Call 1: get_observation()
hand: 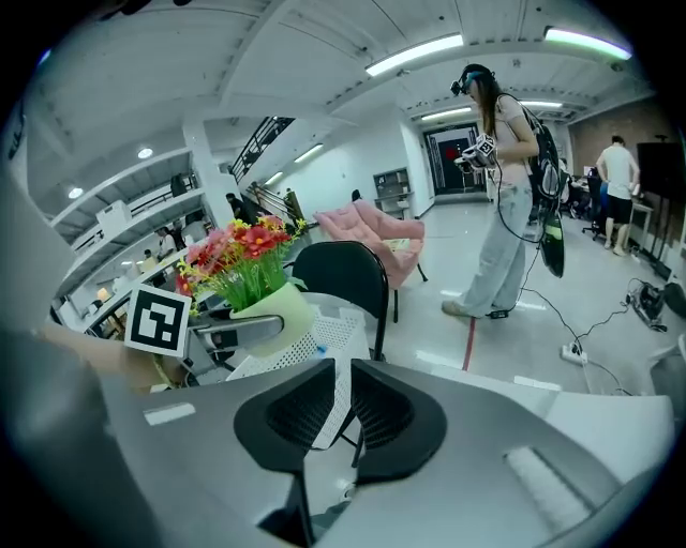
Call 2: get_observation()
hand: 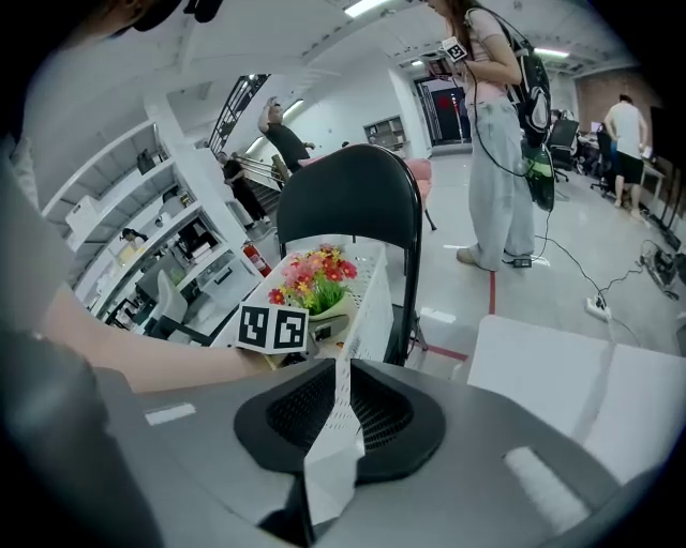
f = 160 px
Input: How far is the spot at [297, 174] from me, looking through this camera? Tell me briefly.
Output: The spot at [297, 174] sits about 0.38 m away.
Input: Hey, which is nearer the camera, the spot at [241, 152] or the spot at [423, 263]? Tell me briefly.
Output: Closer: the spot at [423, 263]
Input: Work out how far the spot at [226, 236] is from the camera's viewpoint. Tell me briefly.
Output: Maybe 1.46 m.
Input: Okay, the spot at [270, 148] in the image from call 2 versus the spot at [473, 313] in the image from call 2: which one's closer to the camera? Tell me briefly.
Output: It looks like the spot at [473, 313] in the image from call 2 is nearer.
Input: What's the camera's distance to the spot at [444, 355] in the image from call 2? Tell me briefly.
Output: Maybe 0.62 m.
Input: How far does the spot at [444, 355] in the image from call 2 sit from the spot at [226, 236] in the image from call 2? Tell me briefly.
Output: ~2.04 m
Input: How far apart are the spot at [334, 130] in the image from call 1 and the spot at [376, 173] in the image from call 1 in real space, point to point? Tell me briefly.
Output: The distance is about 1.79 m.
